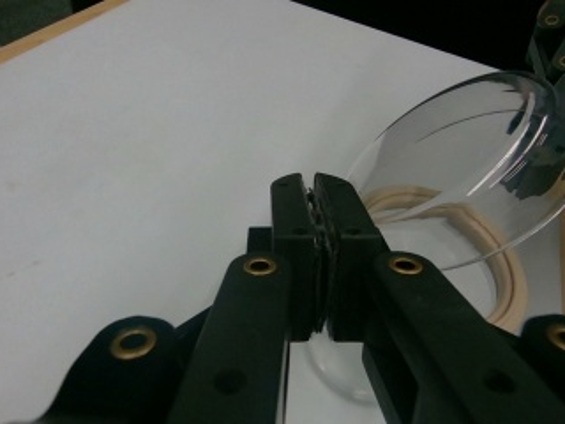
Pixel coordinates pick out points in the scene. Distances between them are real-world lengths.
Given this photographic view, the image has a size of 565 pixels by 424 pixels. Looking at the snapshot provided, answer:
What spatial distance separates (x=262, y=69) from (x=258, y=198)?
7.08 inches

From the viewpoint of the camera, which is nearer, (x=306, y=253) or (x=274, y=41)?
(x=306, y=253)

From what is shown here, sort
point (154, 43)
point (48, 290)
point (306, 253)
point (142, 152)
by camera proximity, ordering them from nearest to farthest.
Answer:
point (306, 253)
point (48, 290)
point (142, 152)
point (154, 43)

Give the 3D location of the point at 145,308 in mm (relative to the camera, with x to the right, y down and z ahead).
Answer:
(-80, 56, 224)

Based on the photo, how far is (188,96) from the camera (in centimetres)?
35.6

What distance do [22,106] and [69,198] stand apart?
0.116 meters

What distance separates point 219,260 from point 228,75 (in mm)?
219

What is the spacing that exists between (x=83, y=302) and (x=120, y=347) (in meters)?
0.188

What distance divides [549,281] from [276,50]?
34.6 centimetres

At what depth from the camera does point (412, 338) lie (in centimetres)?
6.0

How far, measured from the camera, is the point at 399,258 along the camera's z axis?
0.078m

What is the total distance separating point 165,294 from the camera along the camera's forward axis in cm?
23.2

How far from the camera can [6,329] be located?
20.5cm

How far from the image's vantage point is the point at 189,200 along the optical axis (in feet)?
0.915

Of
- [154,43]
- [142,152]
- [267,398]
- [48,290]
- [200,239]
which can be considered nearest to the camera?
[267,398]

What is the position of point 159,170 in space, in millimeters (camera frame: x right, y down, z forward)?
(-94, -32, 293)

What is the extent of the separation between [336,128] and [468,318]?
313mm

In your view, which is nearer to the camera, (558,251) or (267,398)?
(267,398)

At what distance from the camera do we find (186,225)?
0.265 meters

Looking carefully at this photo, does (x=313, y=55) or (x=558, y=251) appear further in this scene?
(x=313, y=55)

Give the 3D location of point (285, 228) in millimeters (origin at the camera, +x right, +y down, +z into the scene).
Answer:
(1, 4, 88)

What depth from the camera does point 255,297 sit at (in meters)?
0.067

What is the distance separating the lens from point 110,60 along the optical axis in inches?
14.75
